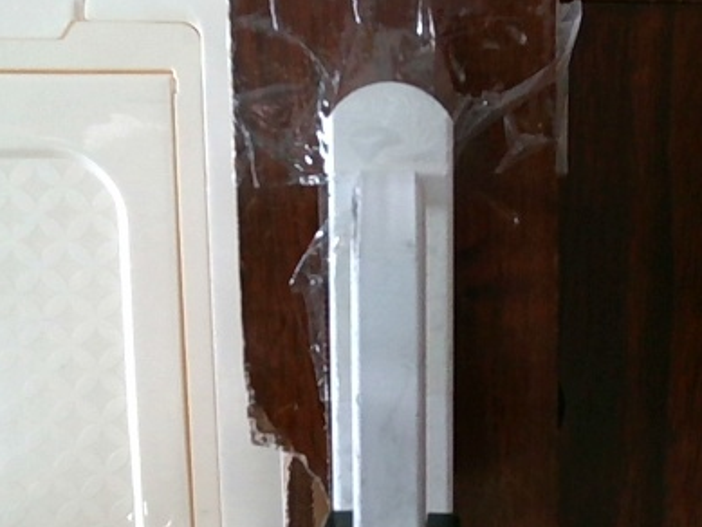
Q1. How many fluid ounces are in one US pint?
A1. There are 16 US fluid ounces in one US pint.

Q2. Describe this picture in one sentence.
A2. A long pale bar handle on a rounded backing plate is fixed to a dark brown wood-look surface with torn clear plastic film around it, next to a cream molded panel on the left.

Q3. Would you say the point at x=186, y=55 or the long white bar handle at x=388, y=318 is farther from the camera?
A3. The point at x=186, y=55.

Q4. Would you say the point at x=262, y=258 or the point at x=661, y=435 is farther from the camera?
A4. The point at x=661, y=435.

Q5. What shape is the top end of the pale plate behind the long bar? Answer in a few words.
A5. A rounded arch

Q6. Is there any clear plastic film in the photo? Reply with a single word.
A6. Yes

